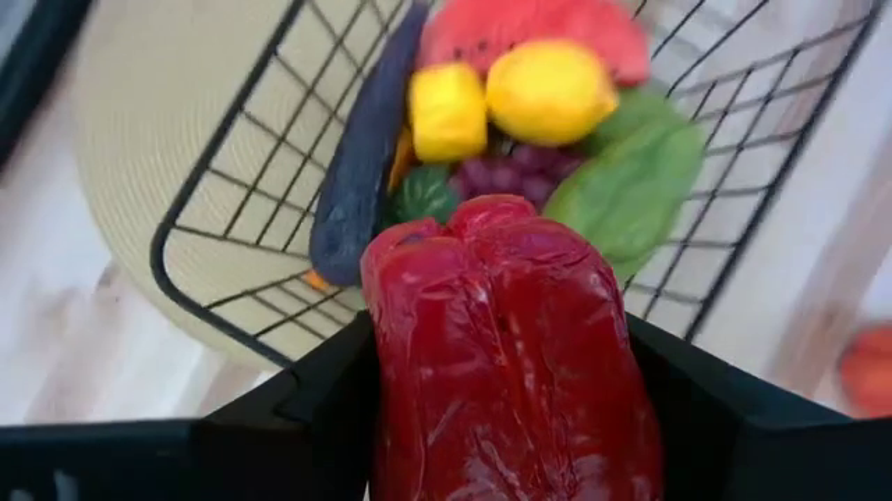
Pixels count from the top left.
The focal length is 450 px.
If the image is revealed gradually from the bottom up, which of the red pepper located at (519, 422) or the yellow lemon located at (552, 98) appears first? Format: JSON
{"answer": "the red pepper"}

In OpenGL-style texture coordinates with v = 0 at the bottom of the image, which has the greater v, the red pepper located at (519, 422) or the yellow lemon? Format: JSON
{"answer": "the yellow lemon"}

